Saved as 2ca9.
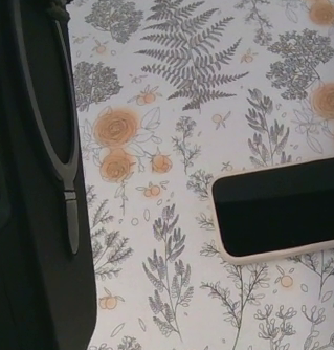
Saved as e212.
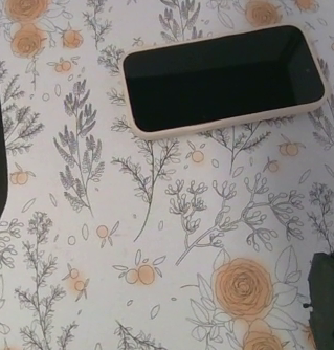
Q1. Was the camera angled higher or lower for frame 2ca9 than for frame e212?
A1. Higher.

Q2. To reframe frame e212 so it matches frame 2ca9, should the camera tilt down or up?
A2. Up.

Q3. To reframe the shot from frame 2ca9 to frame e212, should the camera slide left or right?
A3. Right.

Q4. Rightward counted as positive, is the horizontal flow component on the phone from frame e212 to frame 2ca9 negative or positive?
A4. Positive.

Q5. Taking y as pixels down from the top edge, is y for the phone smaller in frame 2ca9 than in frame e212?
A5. No.

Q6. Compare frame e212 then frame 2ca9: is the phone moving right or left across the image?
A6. Right.

